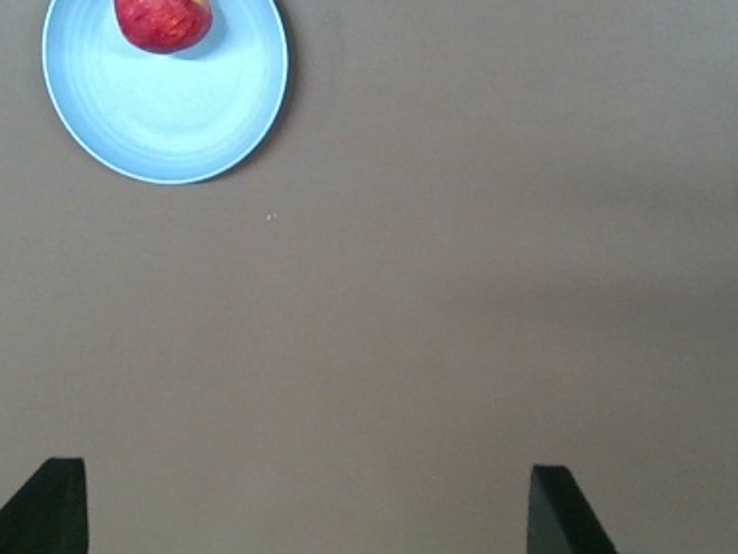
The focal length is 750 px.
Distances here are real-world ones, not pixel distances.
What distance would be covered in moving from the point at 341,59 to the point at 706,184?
12.39 inches

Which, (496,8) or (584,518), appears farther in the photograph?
(496,8)

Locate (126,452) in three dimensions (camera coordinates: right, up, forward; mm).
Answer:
(-227, -164, 712)

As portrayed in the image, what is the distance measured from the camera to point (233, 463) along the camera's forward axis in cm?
70.9

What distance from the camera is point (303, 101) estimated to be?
61.0 cm

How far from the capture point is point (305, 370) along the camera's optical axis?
2.225 feet

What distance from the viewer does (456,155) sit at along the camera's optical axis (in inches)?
24.27

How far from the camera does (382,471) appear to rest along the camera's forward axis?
70.3 cm

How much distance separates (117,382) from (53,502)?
0.585 m

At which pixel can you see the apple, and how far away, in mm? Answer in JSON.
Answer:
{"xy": [161, 2], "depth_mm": 492}

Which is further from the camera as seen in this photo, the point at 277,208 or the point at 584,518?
the point at 277,208

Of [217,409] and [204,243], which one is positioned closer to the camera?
[204,243]

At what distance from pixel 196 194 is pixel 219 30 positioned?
0.457 feet

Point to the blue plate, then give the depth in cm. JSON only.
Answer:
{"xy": [177, 119], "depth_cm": 61.1}

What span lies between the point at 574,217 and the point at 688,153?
104mm

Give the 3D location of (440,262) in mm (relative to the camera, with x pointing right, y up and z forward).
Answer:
(61, 13, 643)

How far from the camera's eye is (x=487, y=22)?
58.5cm

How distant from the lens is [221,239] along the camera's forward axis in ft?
2.123

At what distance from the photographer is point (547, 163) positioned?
0.614 metres
